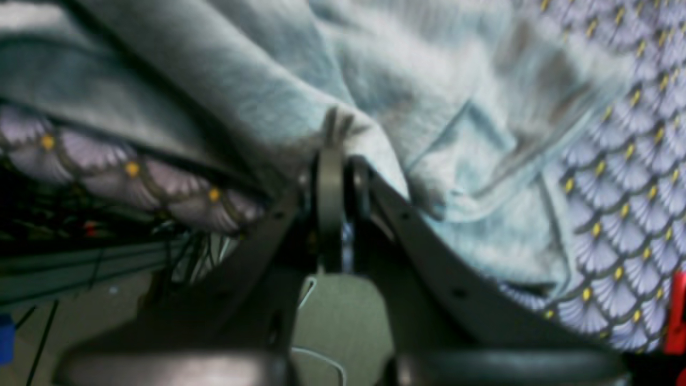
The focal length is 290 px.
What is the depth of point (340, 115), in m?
0.12
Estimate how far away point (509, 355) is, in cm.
3.9
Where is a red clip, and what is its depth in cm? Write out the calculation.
Position in the image: (675, 342)
Edge pixels: (675, 274), (675, 354)
Size in pixels = 354 − 274 = 80 px
True size ≈ 4.9 cm
Depth = focal length × true size / size in pixels = 290 × 4.9 / 80 = 17.8 cm
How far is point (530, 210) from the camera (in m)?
0.15
